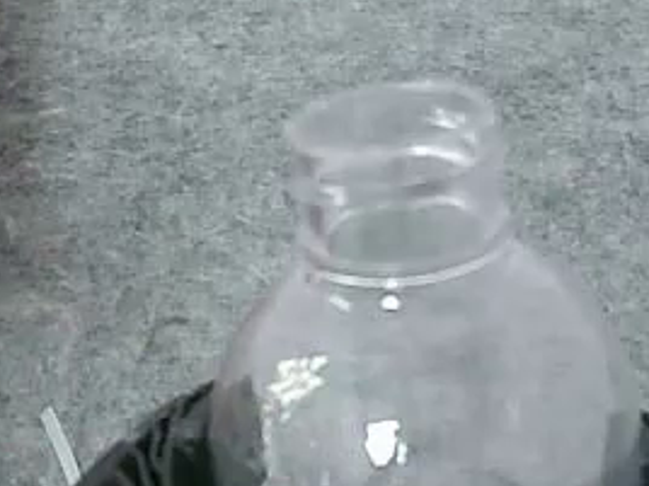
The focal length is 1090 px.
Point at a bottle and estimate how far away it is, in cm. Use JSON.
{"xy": [429, 421], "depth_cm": 10.8}
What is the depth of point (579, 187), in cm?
30.7
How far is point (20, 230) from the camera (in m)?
0.294
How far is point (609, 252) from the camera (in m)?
0.291
